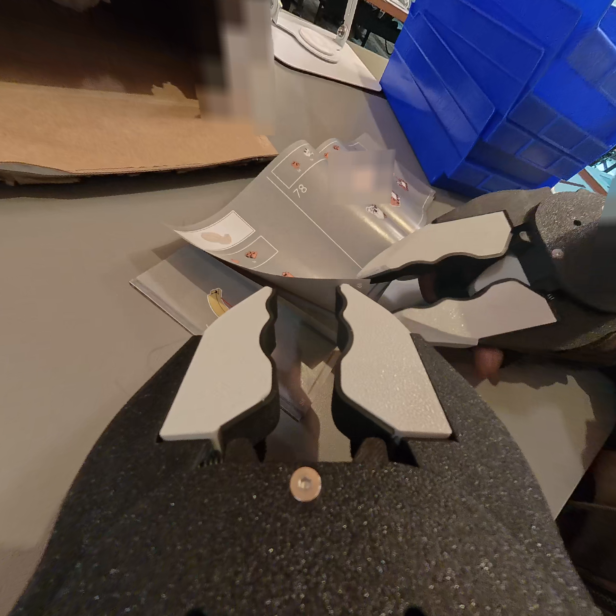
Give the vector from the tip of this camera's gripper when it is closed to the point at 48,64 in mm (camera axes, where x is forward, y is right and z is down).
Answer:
(44, -188, -167)

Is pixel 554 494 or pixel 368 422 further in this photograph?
pixel 554 494

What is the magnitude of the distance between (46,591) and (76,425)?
9.4 centimetres

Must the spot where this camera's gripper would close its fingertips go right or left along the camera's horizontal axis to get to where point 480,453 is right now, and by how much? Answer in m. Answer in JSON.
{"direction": "right", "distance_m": 0.040}

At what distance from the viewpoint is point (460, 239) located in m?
0.15

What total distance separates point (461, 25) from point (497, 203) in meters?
0.34

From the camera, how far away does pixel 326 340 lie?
182 millimetres

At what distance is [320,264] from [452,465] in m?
0.16

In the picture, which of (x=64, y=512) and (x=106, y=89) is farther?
(x=106, y=89)

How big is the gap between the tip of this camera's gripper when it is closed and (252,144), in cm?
18.2

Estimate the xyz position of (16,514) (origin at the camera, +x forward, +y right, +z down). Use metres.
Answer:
(0.095, -0.108, 0.076)

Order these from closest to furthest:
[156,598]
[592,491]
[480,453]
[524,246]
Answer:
1. [156,598]
2. [480,453]
3. [524,246]
4. [592,491]

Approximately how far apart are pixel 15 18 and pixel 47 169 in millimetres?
174

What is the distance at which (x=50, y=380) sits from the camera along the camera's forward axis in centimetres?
11.6

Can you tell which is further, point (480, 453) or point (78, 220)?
point (78, 220)

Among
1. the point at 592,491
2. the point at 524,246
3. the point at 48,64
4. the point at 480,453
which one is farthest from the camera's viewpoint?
the point at 592,491

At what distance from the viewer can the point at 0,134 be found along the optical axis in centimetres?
15.2

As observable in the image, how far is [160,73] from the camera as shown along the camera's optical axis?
23.5 centimetres

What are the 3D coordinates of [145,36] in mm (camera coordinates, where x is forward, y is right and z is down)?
(250, -157, -262)

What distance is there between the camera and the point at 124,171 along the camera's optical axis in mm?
160

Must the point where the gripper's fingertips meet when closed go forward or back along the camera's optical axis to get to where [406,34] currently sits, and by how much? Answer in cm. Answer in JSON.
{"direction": "forward", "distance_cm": 26.3}

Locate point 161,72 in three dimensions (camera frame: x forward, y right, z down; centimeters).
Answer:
(23.6, -13.4, -21.4)

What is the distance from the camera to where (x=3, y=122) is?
0.512 ft

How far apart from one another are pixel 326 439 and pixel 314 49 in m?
0.54

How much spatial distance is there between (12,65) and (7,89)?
0.088 feet

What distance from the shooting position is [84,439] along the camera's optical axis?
11.2 cm

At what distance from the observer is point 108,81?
0.21m
